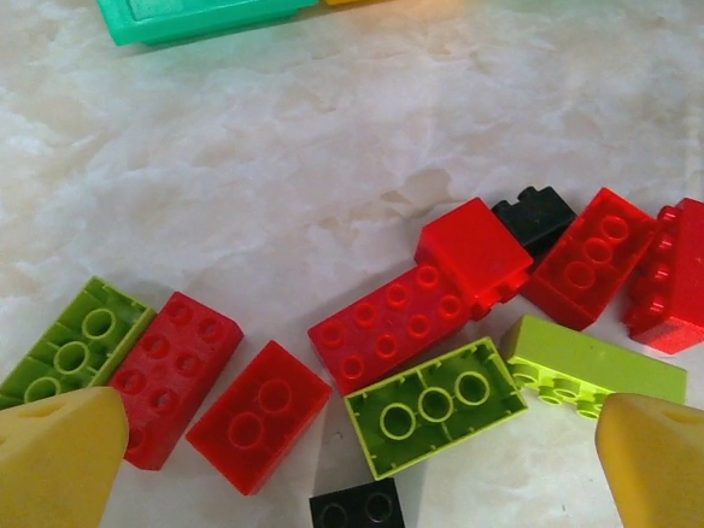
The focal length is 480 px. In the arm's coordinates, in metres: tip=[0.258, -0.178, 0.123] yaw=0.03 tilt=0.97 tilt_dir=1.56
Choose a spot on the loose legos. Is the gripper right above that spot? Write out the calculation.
Loose legos: at (396, 323)
Going straight down, the gripper lands at: (345, 462)
Gap right in the image ~ 0.020 m
Gap up in the image ~ 0.051 m
Image right, in the arm's axes = (cos(yaw), sin(yaw)) = (cos(0.03), sin(0.03)) = (1.000, 0.030)
Image up, in the arm's axes = (-sin(yaw), cos(yaw)) = (-0.030, 1.000)
Move = gap right * image right + gap up * image up = 0.020 * (1.000, 0.030) + 0.051 * (-0.030, 1.000) = (0.018, 0.052) m
Goal = tip + move = (0.258, -0.178) + (0.018, 0.052) = (0.276, -0.126) m
Distance to move = sqrt(0.018**2 + 0.052**2) = 0.055 m
Lined up (within 0.02 m)? 0.055 >= 0.02, so no
